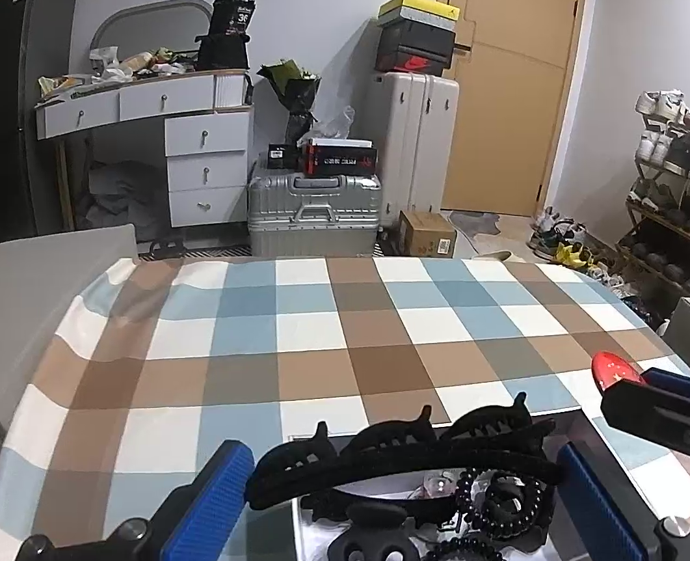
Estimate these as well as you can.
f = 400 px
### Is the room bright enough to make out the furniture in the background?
Yes, the lighting is good enough to see the background furniture clearly.

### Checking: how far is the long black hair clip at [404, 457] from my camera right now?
Close to 0.10 metres.

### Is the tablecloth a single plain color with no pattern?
No, it has a checked pattern of brown, blue and white.

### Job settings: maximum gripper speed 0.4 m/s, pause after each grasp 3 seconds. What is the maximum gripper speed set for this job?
0.4 m/s

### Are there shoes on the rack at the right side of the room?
Yes, several shoes sit on the rack at the right.

